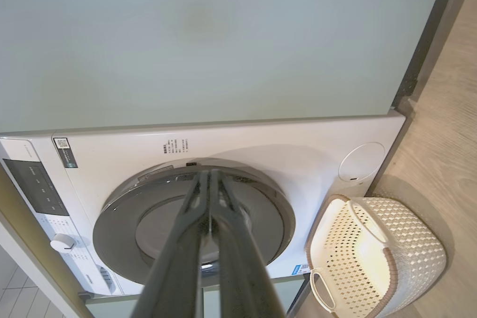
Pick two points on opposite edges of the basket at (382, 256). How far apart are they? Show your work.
True size ≈ 31.6 cm
Opposite edges: (307, 256), (445, 256)
Apparent size = 445 - 307 = 138 px
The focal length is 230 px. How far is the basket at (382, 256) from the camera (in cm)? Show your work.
Distance from the camera = focal length * true size / apparent size = 230 * 31.6 / 138 = 52.7 cm
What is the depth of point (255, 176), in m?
0.461
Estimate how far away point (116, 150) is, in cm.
41.3
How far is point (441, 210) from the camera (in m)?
0.419
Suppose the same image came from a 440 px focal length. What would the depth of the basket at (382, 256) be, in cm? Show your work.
Distance from the camera = focal length * true size / apparent size = 440 * 31.6 / 138 = 100.8 cm
